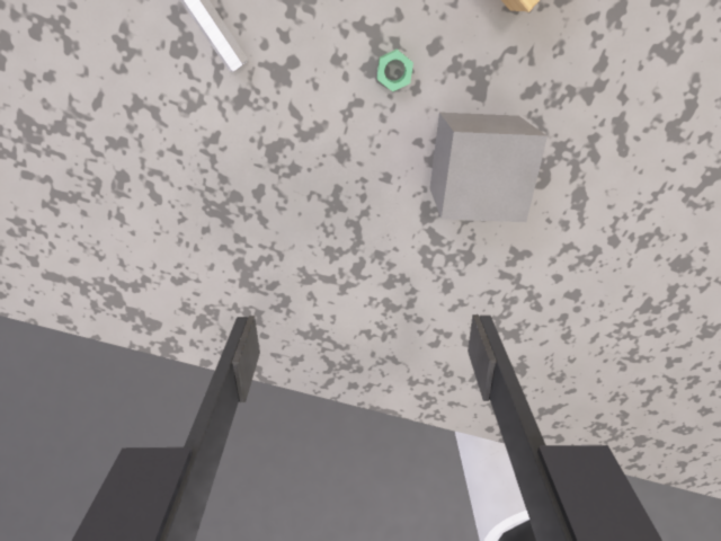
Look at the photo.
Between the surface at column 540, row 107 and the surface at column 211, row 532, what's closest to the camera? The surface at column 540, row 107.
How much distance separates the camera from the nut near column 407, row 70? In m, please. Around 0.178 metres.
I'd like to know which is nearer the camera: the surface at column 263, row 182 or the cube near column 486, row 167. The cube near column 486, row 167.
Estimate how far from the lens the surface at column 18, row 522 is. In m, please. Around 1.538 metres.
Find which of the surface at column 58, row 269 and the surface at column 162, row 53 lies farther from the camera. The surface at column 58, row 269.
What depth would a depth sensor at the camera report for the surface at column 344, row 515? In m, please. Around 1.532 metres.
